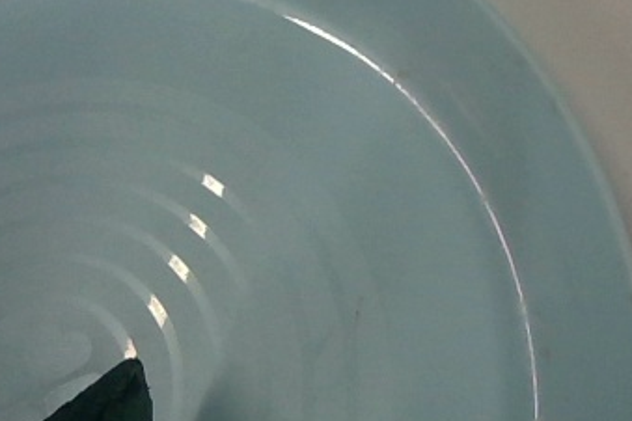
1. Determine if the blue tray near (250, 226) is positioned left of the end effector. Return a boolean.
True
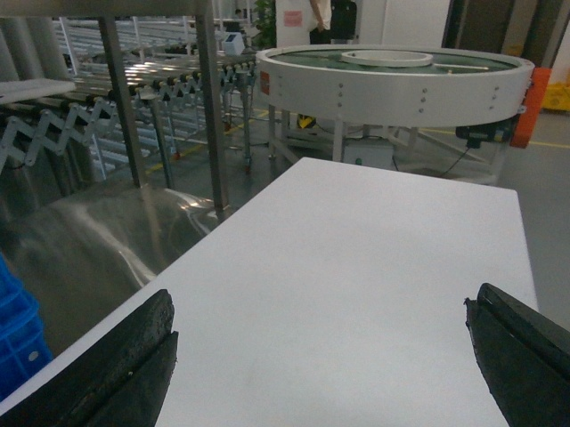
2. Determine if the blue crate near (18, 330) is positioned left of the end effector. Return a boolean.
True
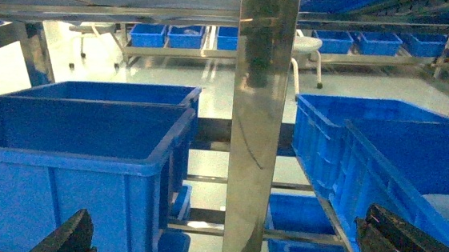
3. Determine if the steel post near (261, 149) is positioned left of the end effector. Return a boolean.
False
